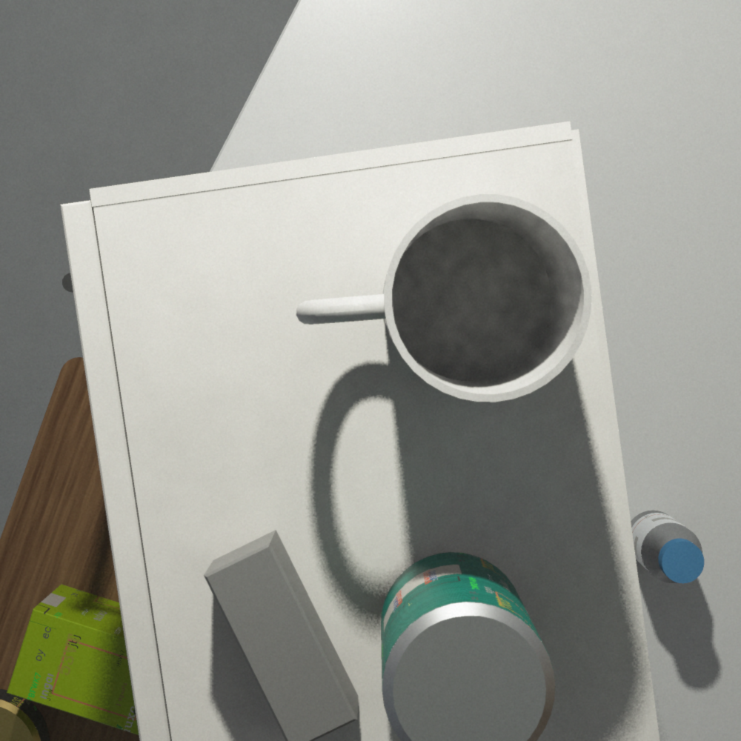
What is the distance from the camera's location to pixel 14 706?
1.099 metres

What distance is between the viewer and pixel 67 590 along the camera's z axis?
43.82 inches

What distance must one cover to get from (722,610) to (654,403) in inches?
6.78

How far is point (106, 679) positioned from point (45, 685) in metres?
0.044

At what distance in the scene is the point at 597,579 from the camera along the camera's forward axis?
0.664 m

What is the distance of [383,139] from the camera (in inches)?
43.75

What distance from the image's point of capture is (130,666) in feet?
2.186

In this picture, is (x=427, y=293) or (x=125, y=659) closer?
(x=427, y=293)

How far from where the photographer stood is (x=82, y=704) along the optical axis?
3.394ft

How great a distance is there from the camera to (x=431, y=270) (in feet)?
2.145

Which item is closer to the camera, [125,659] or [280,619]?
[280,619]

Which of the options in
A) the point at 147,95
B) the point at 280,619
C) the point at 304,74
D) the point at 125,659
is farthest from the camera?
the point at 147,95

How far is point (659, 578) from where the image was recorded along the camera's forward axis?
104.4 cm

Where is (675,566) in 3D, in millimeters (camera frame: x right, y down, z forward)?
(215, 139, 1013)

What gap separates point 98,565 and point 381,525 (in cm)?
51.8

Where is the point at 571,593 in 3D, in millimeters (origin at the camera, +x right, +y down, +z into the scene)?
(93, 103, 664)

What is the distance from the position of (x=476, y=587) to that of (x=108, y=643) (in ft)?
1.719
